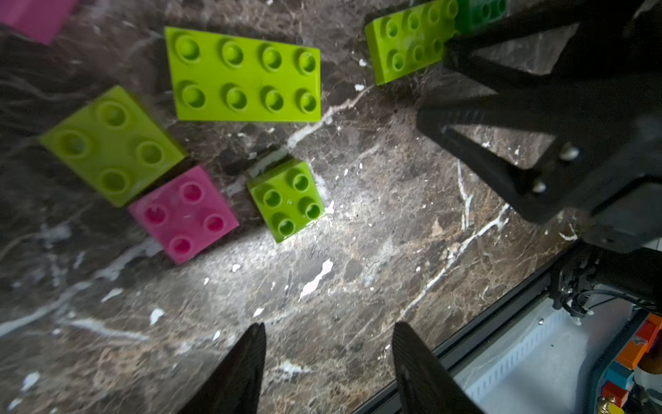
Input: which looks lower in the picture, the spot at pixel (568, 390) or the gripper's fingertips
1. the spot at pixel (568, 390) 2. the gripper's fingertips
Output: 1
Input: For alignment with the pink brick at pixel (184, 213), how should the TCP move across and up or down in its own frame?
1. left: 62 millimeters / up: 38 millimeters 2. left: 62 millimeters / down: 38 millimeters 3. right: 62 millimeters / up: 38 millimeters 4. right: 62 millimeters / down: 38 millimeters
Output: 1
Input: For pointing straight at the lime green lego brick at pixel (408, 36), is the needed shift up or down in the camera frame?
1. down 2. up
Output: 2
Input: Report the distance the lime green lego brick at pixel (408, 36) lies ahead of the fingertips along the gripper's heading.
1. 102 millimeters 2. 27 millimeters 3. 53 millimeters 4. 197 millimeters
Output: 1
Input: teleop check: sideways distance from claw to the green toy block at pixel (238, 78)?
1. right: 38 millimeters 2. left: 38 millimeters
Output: 2
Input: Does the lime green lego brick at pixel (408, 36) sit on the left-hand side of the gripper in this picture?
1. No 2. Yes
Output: 1
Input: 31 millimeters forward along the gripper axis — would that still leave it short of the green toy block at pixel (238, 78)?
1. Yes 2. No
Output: 1
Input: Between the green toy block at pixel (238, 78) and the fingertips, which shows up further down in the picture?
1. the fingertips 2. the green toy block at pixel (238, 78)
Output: 1
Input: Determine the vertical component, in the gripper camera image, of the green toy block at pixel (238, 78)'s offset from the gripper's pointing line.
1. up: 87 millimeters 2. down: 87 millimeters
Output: 1
